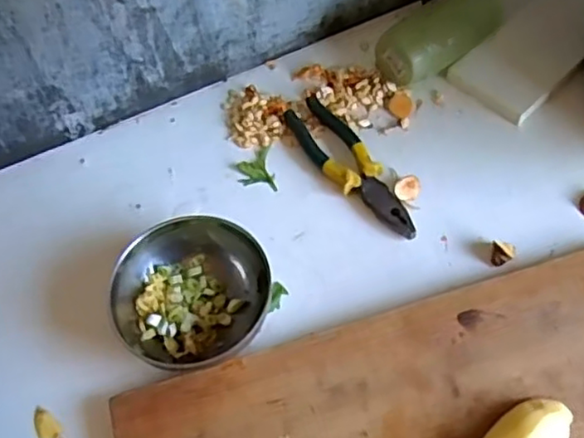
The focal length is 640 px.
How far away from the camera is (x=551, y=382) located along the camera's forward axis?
538 millimetres

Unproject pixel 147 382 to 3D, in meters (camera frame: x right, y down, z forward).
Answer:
(-0.125, 0.142, 0.555)

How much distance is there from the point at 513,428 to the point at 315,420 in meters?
0.155

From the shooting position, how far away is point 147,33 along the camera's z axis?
66.4 cm

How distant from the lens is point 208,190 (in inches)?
27.04

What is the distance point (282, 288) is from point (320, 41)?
0.332 meters

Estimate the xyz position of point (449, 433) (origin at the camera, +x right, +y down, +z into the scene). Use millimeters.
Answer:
(126, 172, 517)

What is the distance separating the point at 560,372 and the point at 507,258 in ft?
0.385

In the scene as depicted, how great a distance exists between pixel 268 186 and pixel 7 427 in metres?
0.335

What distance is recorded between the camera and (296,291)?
0.616 metres

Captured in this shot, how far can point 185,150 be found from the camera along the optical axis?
0.716 metres

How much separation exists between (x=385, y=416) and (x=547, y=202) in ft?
0.926

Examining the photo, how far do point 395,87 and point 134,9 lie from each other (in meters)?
0.293

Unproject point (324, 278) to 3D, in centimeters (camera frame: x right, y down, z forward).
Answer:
(3.2, 5.7, 62.2)

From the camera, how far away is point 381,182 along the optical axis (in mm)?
659

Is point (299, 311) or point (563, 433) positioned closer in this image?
point (563, 433)

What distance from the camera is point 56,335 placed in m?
0.596

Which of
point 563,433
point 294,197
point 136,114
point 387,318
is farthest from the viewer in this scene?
point 136,114

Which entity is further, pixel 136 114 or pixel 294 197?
pixel 136 114

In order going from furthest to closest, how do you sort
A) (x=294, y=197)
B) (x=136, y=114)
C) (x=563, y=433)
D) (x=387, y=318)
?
(x=136, y=114), (x=294, y=197), (x=387, y=318), (x=563, y=433)

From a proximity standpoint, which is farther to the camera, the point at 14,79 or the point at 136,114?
the point at 136,114

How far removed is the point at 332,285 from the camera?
0.618 m

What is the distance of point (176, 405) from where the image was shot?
0.541 m
